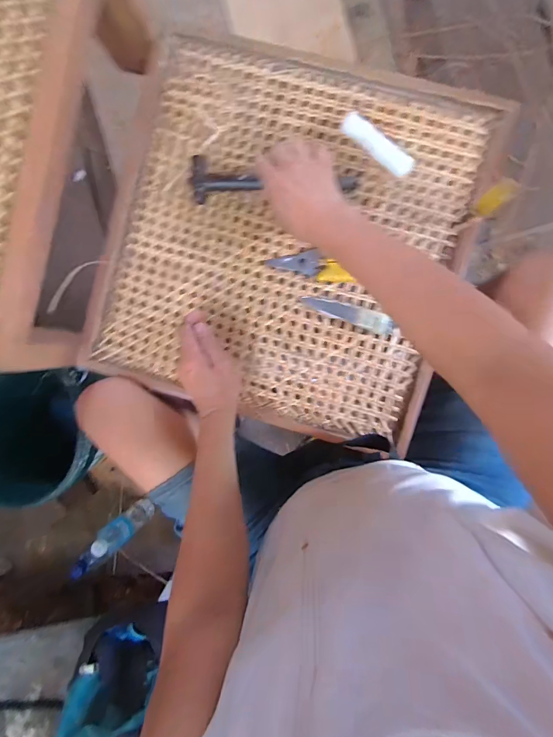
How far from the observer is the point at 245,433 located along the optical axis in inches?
36.87

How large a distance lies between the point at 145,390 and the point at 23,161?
29.6 cm

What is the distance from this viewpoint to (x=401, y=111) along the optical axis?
1.523 ft

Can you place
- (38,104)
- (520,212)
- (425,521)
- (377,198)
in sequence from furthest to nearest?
(520,212)
(377,198)
(38,104)
(425,521)

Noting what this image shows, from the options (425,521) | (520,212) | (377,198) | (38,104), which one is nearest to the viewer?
(425,521)

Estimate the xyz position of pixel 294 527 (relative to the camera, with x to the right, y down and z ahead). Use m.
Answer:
(0.018, 0.166, 0.380)

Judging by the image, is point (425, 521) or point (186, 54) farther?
point (186, 54)

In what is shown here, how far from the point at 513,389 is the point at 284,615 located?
0.787ft

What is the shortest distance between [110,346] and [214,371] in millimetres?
182

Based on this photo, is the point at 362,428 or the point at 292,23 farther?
the point at 292,23

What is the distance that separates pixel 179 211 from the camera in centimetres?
50.1

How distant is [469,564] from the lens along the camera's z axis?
0.246 metres

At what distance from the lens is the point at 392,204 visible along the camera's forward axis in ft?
1.566

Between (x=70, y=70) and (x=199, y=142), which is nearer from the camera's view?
(x=70, y=70)

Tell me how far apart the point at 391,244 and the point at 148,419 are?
39.8 centimetres

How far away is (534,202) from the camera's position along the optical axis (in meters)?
0.897

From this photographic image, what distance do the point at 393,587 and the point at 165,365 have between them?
1.284 ft

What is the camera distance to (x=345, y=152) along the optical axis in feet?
1.544

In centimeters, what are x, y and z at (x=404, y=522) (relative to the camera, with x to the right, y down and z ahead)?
(11.1, 13.3, 31.4)

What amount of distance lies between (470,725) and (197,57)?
2.278ft

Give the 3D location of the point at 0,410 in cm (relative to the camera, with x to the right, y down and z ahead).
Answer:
(-66.9, 10.3, 88.3)

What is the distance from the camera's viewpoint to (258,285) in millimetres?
499

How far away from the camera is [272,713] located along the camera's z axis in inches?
8.28
